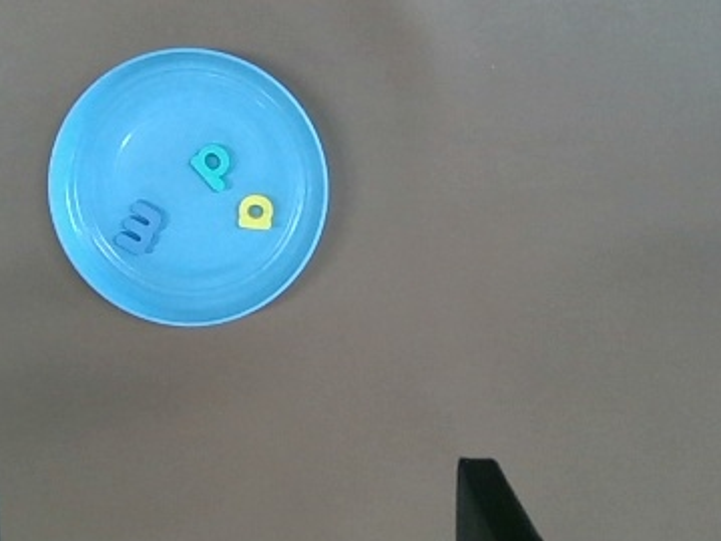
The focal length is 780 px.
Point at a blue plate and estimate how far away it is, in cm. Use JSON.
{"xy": [185, 161], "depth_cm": 56.7}
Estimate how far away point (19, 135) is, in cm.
57.1
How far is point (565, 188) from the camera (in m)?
0.570
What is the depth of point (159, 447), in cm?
59.8
